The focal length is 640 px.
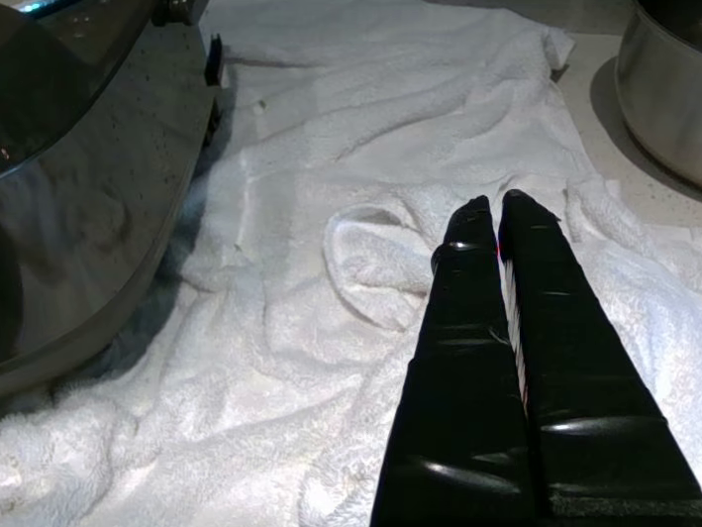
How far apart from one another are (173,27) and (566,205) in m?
0.27

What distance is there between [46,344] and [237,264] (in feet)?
0.41

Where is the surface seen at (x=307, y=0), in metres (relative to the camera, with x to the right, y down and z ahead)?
(-0.042, -0.262, 0.641)

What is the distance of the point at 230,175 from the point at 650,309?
0.29m

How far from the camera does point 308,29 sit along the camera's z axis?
0.61 m

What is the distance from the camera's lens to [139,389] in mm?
357

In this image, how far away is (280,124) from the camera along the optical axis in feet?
1.67

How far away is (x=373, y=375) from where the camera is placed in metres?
0.32

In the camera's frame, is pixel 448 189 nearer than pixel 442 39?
Yes

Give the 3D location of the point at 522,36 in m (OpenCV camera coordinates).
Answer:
(0.159, -0.212, 0.571)

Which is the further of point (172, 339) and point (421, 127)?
point (421, 127)

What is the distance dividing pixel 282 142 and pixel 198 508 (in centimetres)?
26.8

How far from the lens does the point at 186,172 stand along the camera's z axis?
1.313ft

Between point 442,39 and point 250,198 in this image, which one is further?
point 442,39

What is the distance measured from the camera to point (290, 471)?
31.5 cm

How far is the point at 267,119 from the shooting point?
51.5cm

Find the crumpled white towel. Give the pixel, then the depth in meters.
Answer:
[373, 180], 0.459 meters

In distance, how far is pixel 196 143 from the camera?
0.42 m
